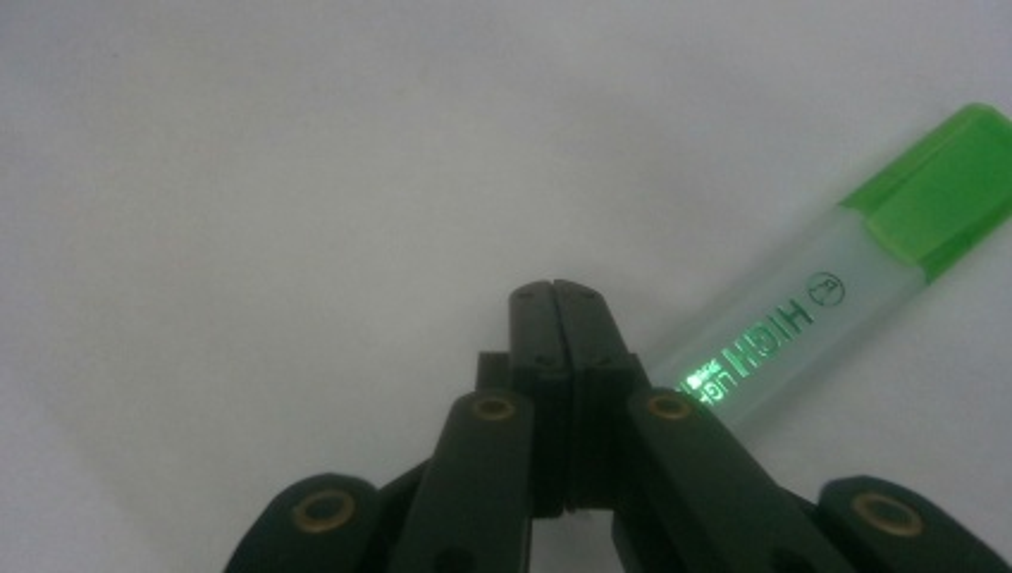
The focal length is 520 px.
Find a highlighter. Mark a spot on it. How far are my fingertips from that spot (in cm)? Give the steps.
Where the fingertips would meet: at (546, 317), depth ~ 11.2 cm
Highlighter: at (924, 208), depth ~ 10.4 cm
Forward = object depth - fingertip depth = 10.4 - 11.2 = -0.8 cm
Right of the fingertips ~ 7.6 cm
Down from the fingertips ~ -2.2 cm
Distance = sqrt(forward**2 + right**2 + down**2) = sqrt((-0.8)**2 + 7.6**2 + (-2.2)**2) = 8.0 cm
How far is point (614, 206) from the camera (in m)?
0.126
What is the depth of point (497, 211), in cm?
12.9
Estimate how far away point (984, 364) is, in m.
0.108
